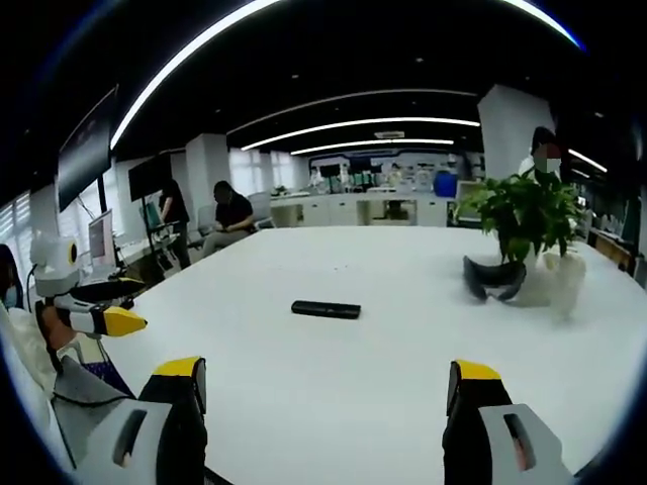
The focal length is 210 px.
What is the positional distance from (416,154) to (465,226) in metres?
3.112

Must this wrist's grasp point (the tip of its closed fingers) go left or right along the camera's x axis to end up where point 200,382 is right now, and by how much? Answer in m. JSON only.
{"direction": "left", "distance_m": 0.074}

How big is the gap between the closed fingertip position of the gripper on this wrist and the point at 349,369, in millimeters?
204

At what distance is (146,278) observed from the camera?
1602mm

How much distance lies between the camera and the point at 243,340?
37.7 cm

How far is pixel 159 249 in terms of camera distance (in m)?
1.692

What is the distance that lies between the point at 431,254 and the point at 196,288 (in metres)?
0.809

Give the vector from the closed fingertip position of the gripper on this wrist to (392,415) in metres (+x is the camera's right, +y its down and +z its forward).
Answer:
(0.074, 0.142, 0.078)

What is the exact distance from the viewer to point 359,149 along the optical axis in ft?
15.756

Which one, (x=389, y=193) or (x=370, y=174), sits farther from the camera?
(x=370, y=174)

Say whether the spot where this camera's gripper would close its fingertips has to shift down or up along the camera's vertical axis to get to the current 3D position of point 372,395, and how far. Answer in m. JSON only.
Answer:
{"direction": "down", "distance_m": 0.131}

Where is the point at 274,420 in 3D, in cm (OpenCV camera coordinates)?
(-6.6, 21.1, 21.4)

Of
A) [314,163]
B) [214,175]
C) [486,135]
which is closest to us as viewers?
[486,135]

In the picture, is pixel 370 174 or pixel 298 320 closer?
pixel 298 320

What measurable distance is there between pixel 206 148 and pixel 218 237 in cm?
229.1

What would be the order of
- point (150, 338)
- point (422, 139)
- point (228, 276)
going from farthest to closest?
point (422, 139)
point (228, 276)
point (150, 338)

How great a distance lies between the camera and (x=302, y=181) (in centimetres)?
525.1

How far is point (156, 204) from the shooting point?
1434 millimetres

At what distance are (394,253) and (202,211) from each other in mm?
2816

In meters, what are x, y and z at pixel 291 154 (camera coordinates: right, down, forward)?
(-0.871, -2.722, 5.004)

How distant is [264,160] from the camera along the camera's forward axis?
475.6 cm

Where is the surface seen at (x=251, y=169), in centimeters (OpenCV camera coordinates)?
(-173.9, -211.3, 448.3)

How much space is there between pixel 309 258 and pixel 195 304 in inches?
16.62

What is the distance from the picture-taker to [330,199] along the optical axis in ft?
8.853

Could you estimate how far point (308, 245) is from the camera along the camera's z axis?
92.8 cm

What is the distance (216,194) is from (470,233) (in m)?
2.183

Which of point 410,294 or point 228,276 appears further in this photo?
point 228,276
